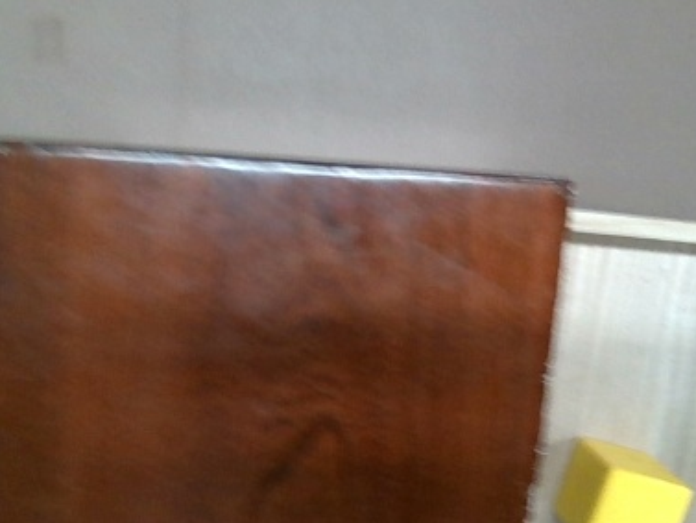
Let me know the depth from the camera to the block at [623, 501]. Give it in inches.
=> It's roughly 14.6 in from the lens.
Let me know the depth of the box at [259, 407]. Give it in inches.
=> It's roughly 12.7 in from the lens.
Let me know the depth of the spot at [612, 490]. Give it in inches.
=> It's roughly 14.5 in from the lens.
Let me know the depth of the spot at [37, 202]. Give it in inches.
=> It's roughly 12.3 in from the lens.
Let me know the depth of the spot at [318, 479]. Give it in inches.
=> It's roughly 12.8 in from the lens.
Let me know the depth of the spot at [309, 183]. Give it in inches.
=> It's roughly 12.3 in from the lens.
